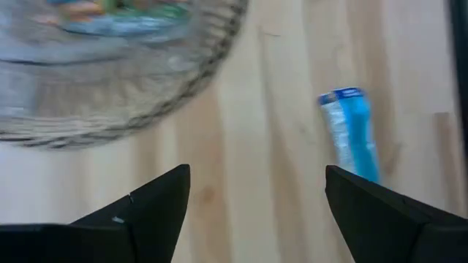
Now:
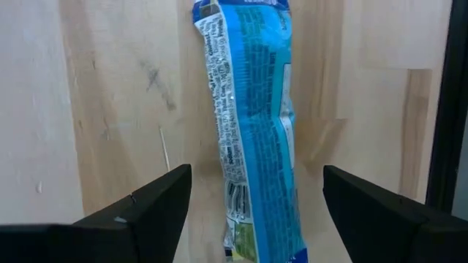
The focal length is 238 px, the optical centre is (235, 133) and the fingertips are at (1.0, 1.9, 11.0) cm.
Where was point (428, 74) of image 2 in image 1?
[446, 115]
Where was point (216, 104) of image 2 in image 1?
[336, 140]
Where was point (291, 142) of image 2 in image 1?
[375, 155]
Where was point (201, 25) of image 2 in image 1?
[325, 106]
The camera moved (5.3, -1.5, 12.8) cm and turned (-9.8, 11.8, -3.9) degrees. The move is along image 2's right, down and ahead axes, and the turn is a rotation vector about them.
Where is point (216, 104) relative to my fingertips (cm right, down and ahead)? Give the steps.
Same point in image 1: (336, 140)
Lens distortion: small
With the camera's turn undone = (336, 140) rotated by (9.8, -11.8, 3.9) degrees = (283, 105)
Parallax in x = 283 - 216 = 67 px
Pixels from centre = 283 - 235 = 48 px
Depth = (focal length · move right - pixels from centre · move ahead) / parallax = (238 · 5.3 - 48 · 12.8) / 67 = (1261.4 - 614.4) / 67 = 647 / 67 = 9.7 cm
Right of the camera = (x - centre x) · depth / focal length = (216 - 235) · 9.7 / 238 = -0.8 cm
Down from the camera = (y - centre y) · depth / focal length = (104 - 133) · 9.7 / 238 = -1.2 cm
From the fingertips = (right, down, depth) - fingertips = (-0.8, -1.2, 9.7) - (1.0, 1.9, 11.0) = (-1.8, -3.1, -1.3) cm
Between the fingers? no
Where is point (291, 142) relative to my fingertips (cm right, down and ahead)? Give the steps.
Same point in image 1: (375, 155)
Lens distortion: small, but the parallax is too slight for a reliable depth
Depth ≈ 9.9 cm
Right of the camera = (x - centre x) · depth / focal length = (291 - 235) · 9.9 / 238 = 2.3 cm
Down from the camera = (y - centre y) · depth / focal length = (142 - 133) · 9.9 / 238 = 0.4 cm
From the fingertips = (right, down, depth) - fingertips = (2.3, 0.4, 9.9) - (1.0, 1.9, 11.0) = (1.3, -1.5, -1.1) cm
Between the fingers? maybe
